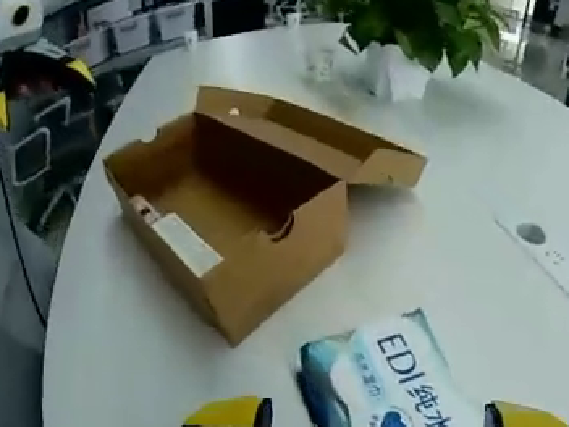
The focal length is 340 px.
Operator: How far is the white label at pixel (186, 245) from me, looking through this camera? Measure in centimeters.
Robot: Relative to the camera, the white label at pixel (186, 245) sits at a depth of 29.3 centimeters.
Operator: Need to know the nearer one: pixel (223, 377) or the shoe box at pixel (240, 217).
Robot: Looking at pixel (223, 377) and the shoe box at pixel (240, 217), what sits nearer the lens is pixel (223, 377).
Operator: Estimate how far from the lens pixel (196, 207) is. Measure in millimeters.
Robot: Pixel (196, 207) is at a depth of 438 millimeters.
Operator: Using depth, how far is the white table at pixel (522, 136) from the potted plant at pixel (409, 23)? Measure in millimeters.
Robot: The white table at pixel (522, 136) and the potted plant at pixel (409, 23) sit about 316 millimeters from each other.
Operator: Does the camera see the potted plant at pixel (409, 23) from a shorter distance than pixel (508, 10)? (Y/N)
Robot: Y
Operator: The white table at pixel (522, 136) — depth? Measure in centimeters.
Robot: The camera sees the white table at pixel (522, 136) at a depth of 54.1 centimeters.
